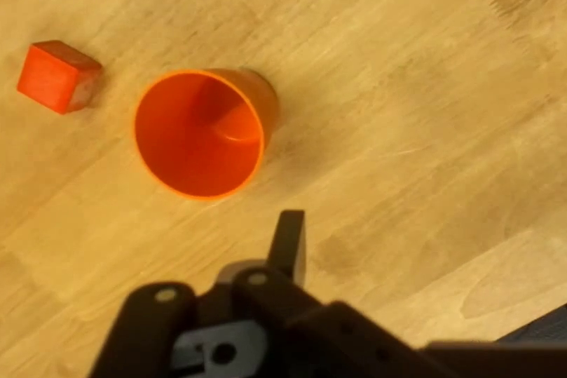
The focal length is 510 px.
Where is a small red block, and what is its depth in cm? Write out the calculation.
Location: (49, 82)
Edges: (44, 106), (74, 48)
Apparent size = sqrt((74 - 44)**2 + (106 - 48)**2) = 65 px
Actual size ~ 4.5 cm
Depth = focal length * actual size / apparent size = 510 * 4.5 / 65 = 35.3 cm
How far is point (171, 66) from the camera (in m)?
0.368
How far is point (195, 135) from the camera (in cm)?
35.4
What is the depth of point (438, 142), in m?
0.365
